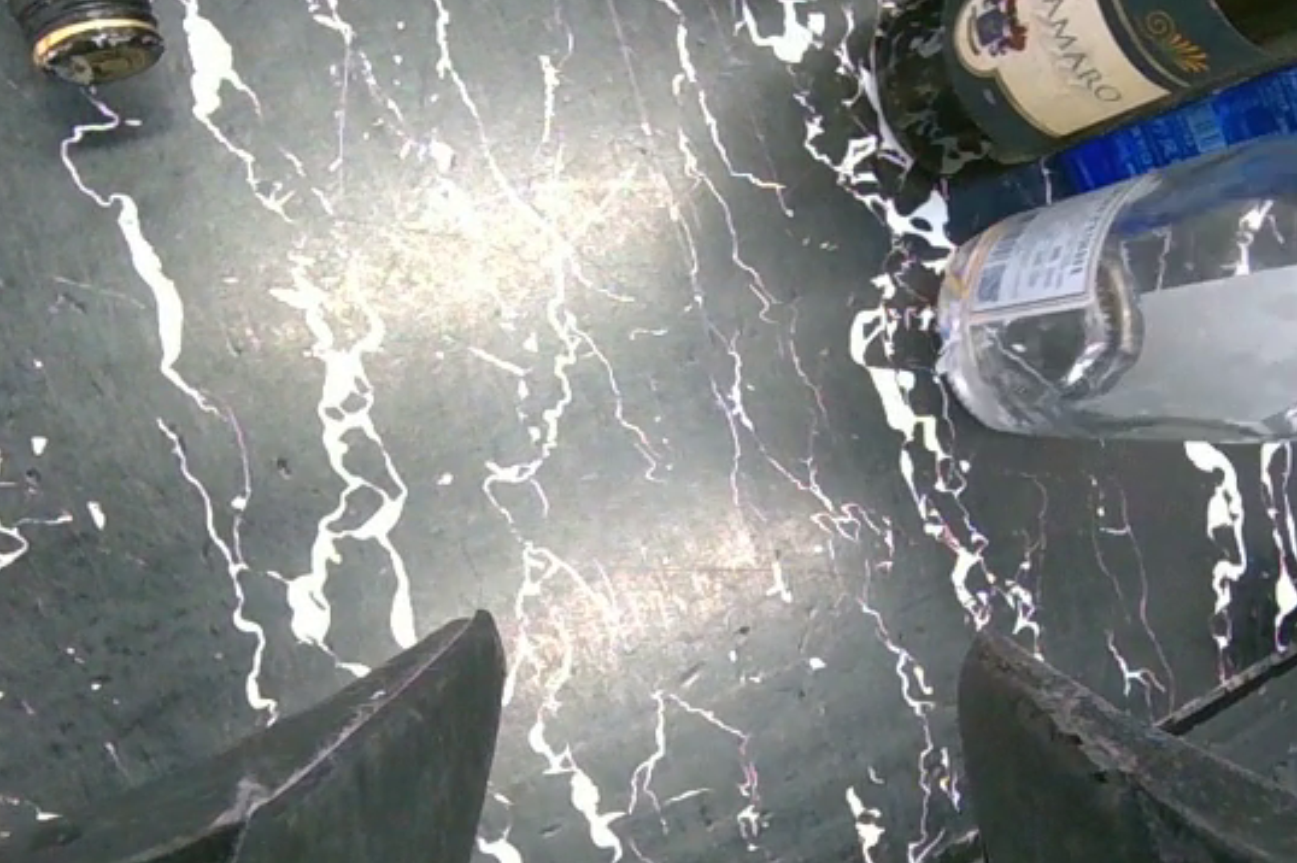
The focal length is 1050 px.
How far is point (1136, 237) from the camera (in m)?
0.32
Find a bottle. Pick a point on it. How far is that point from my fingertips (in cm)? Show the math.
Where the fingertips would meet: at (721, 636), depth ≈ 14.9 cm
Bottle: at (1194, 307), depth ≈ 30.7 cm
Ahead = object depth - fingertip depth = 30.7 - 14.9 = 15.8 cm
Right of the fingertips ≈ 13.7 cm
Down from the fingertips ≈ -7.8 cm
Straight-line distance = sqrt(ahead^2 + right^2 + down^2) = sqrt(15.8^2 + 13.7^2 + (-7.8)^2) = 22.3 cm
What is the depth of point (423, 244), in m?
0.33
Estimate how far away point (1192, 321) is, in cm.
30.9
